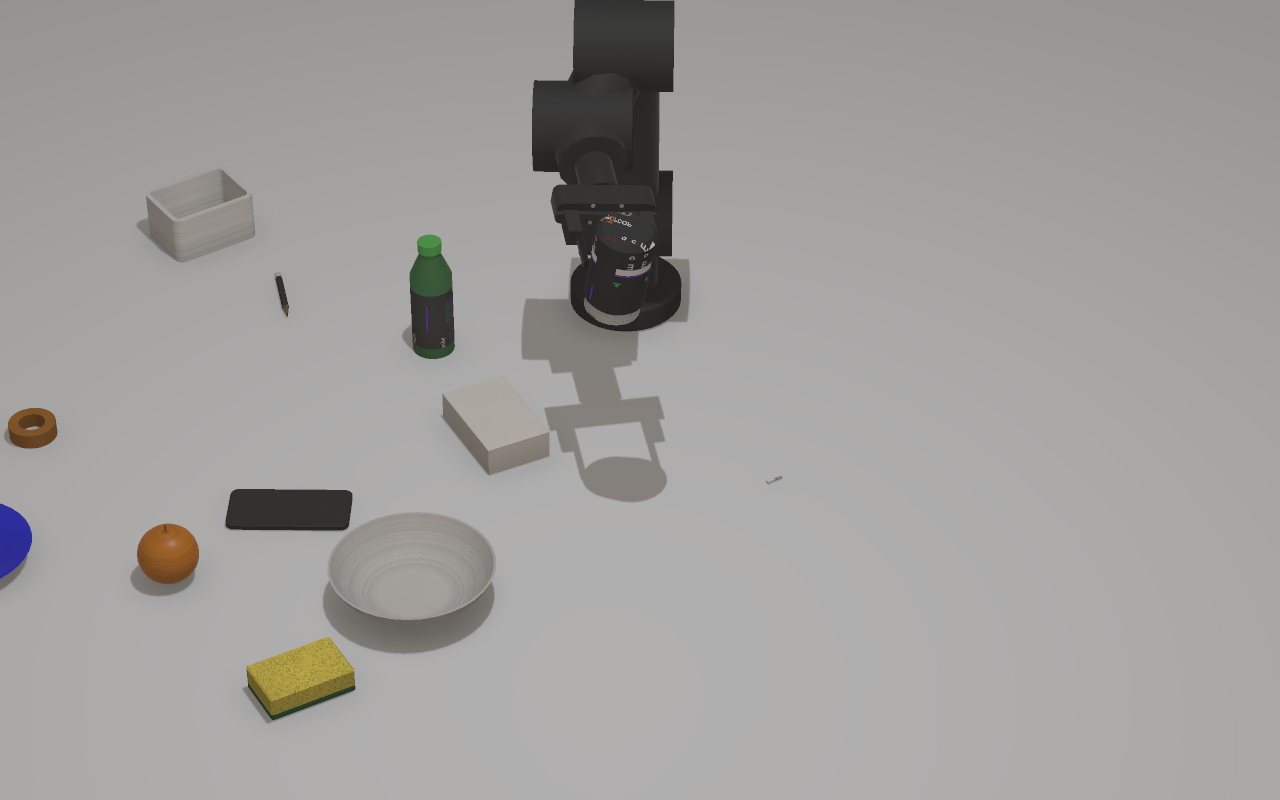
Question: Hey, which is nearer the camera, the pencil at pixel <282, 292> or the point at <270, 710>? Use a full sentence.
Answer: Checking the pencil at pixel <282, 292> against the point at <270, 710>, the one with less depth is the point at <270, 710>.

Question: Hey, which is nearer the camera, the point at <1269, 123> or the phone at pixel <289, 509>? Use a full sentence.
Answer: Checking the point at <1269, 123> against the phone at pixel <289, 509>, the one with less depth is the phone at pixel <289, 509>.

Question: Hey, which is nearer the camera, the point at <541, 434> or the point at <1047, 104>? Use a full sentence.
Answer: Checking the point at <541, 434> against the point at <1047, 104>, the one with less depth is the point at <541, 434>.

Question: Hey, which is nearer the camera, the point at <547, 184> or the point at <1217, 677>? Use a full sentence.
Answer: Checking the point at <547, 184> against the point at <1217, 677>, the one with less depth is the point at <1217, 677>.

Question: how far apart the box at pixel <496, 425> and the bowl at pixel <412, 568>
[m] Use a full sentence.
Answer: The vector from the box at pixel <496, 425> to the bowl at pixel <412, 568> has a length of 0.25 m.

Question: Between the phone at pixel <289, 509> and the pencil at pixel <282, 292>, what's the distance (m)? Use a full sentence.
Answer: The direct distance between the phone at pixel <289, 509> and the pencil at pixel <282, 292> works out to 0.45 m.

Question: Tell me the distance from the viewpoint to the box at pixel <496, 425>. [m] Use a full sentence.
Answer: Along the camera's viewing axis, the box at pixel <496, 425> is 3.80 m out.

